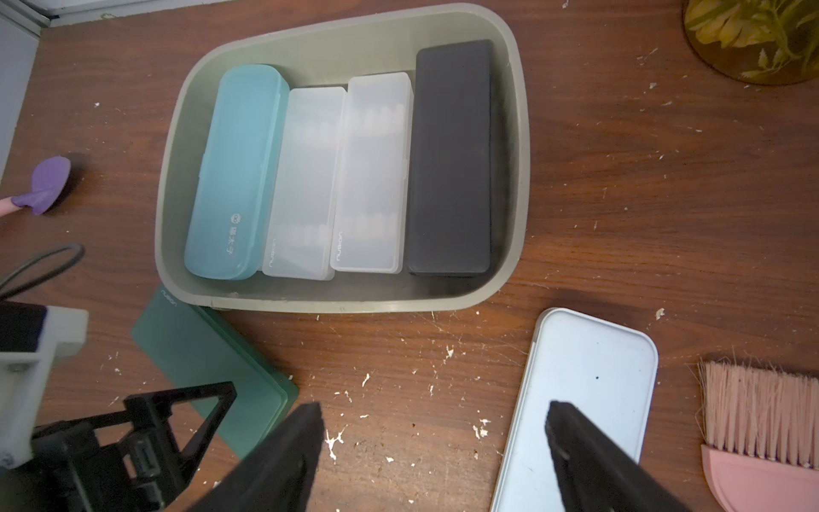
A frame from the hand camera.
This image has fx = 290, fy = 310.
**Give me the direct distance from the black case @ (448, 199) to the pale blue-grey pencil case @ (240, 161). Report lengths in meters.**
roughly 0.224m

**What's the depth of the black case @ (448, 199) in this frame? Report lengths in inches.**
roughly 10.0in

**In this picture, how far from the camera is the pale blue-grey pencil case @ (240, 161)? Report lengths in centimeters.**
roughly 30.2cm

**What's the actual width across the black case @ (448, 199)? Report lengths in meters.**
roughly 0.070m

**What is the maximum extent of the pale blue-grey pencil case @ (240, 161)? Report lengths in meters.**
roughly 0.218m

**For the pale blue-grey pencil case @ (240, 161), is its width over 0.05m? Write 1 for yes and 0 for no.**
1

